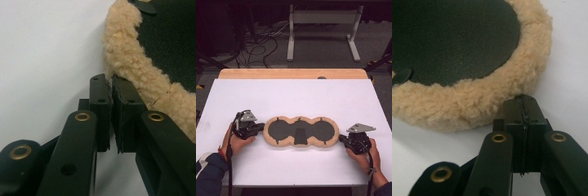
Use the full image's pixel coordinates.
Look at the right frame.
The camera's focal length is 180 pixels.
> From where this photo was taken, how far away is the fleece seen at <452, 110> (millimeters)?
87 millimeters
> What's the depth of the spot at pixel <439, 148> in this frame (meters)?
0.111 meters
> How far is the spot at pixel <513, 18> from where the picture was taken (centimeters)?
10.8 centimeters
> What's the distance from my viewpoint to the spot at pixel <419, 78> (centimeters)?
9.5 centimeters
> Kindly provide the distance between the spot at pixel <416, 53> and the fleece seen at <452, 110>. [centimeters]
4.2 centimeters
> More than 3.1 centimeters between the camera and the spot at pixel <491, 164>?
yes
